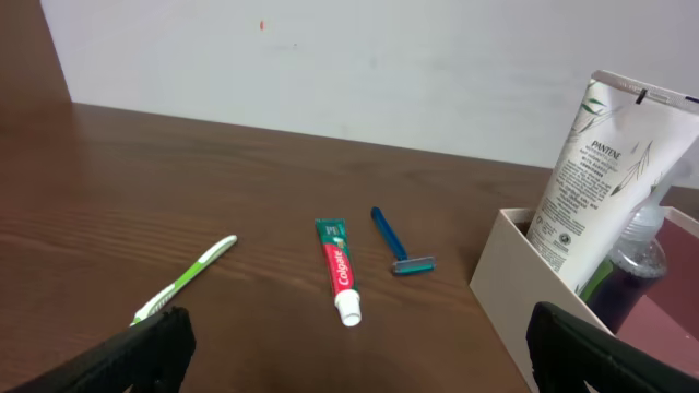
Estimate the sideways and vertical offset of the white lotion tube seen at 635,131 from the gripper's line of sight. A rough figure will do.
Answer:
right by 7 in, up by 1 in
How far off are the gripper fingertips from the toothbrush seen at 158,300? A rough figure will do.
Answer:
about 10 in
how far is the white lotion tube seen at 635,131 in front of gripper along the direction its pointing
A rough figure will do.
Answer:
about 5 in
